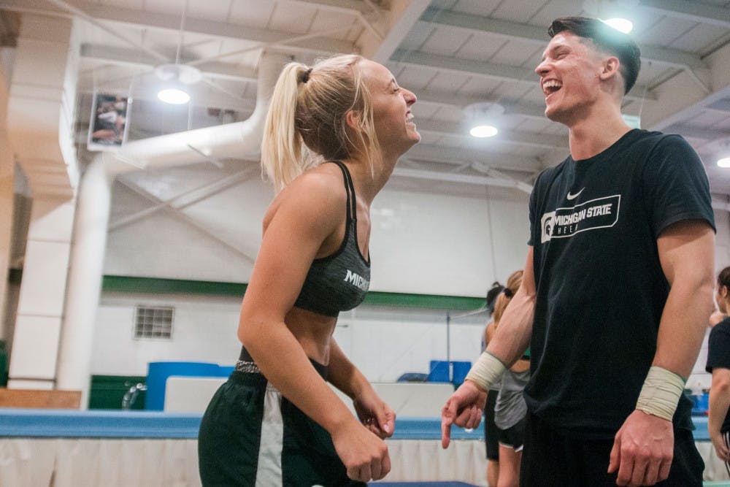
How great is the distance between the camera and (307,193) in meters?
1.10

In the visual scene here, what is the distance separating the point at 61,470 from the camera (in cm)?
300

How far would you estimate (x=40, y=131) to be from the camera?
6.06 m

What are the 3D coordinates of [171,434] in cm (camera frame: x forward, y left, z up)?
(319, 102, -100)

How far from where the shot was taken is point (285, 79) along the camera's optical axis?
4.43 ft

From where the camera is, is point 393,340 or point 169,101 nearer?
point 169,101

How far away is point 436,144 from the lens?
10148mm

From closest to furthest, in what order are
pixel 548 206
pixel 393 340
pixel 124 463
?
pixel 548 206, pixel 124 463, pixel 393 340

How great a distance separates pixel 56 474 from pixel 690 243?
3.04 metres

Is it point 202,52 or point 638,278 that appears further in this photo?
point 202,52

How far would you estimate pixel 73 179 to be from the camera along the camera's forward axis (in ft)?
25.0

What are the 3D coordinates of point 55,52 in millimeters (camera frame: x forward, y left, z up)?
(6254, 3188, 1965)

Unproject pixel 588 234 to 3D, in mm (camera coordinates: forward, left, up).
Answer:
(1315, -485, 21)

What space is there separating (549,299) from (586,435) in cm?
32

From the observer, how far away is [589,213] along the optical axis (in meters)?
1.33

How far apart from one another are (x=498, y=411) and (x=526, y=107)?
6.15 meters

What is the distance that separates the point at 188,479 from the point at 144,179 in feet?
23.3

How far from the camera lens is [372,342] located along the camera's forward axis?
32.8ft

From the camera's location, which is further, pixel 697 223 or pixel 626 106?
pixel 626 106

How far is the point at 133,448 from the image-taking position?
10.3 ft

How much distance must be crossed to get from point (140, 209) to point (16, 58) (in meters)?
3.48

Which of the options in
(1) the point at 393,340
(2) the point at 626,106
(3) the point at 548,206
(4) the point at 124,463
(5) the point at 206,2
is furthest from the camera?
(1) the point at 393,340

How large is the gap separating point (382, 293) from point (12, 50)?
6.18 m
